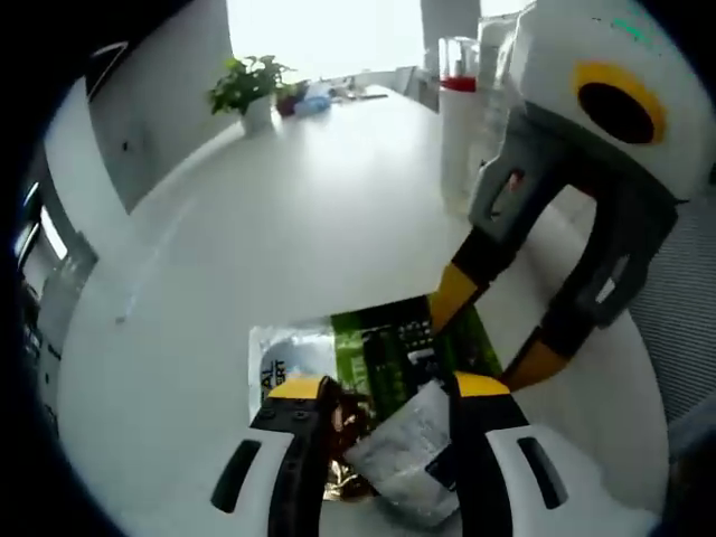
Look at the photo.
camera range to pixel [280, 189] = 28.9 centimeters
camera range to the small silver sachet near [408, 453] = 9.5 centimeters
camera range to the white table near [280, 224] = 23.5 centimeters
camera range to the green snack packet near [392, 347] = 13.7 centimeters
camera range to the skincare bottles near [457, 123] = 14.9 centimeters
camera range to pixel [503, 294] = 15.6 centimeters
